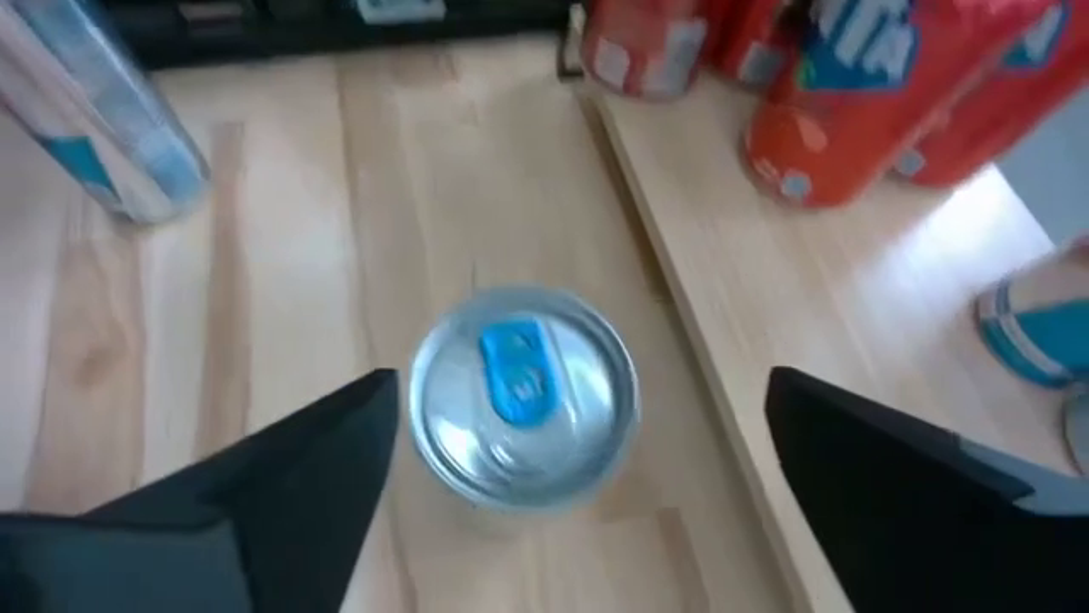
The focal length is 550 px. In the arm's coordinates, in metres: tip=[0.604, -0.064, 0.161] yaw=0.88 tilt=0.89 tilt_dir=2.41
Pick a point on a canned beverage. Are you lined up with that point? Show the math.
Canned beverage: pixel (523, 390)
Where the gripper would land if lowered straight down: (584, 420)
Gap right in the picture ≈ -0.014 m
Gap up in the picture ≈ 0.006 m
Picture right, in the arm's axes = (cos(yaw), sin(yaw)) = (cos(0.88), sin(0.88)) = (0.637, 0.771)
Picture up, in the arm's axes = (-sin(yaw), cos(yaw)) = (-0.771, 0.637)
Move = gap right × picture right + gap up × picture up = -0.014 × (0.637, 0.771) + 0.006 × (-0.771, 0.637) = (-0.014, -0.007) m
Target = tip + move = (0.604, -0.064) + (-0.014, -0.007) = (0.590, -0.071) m
Length of the move = √((-0.014)² + (-0.007)²) = 0.016 m
Lined up (within 0.02 m)? 0.016 < 0.02, so yes
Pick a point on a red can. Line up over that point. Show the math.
Red can: pixel (1042, 75)
Where the gripper would land if lowered straight down: (584, 420)
Gap right in the picture ≈ 0.180 m
Gap up in the picture ≈ 0.138 m
Picture right, in the arm's axes = (cos(yaw), sin(yaw)) = (cos(0.88), sin(0.88)) = (0.637, 0.771)
Picture up, in the arm's axes = (-sin(yaw), cos(yaw)) = (-0.771, 0.637)
Move = gap right × picture right + gap up × picture up = 0.180 × (0.637, 0.771) + 0.138 × (-0.771, 0.637) = (0.008, 0.227) m
Target = tip + move = (0.604, -0.064) + (0.008, 0.227) = (0.612, 0.163) m
Length of the move = √(0.008² + 0.227²) = 0.227 m
Lined up already (within 0.02 m)? 0.227 ≥ 0.02, so no
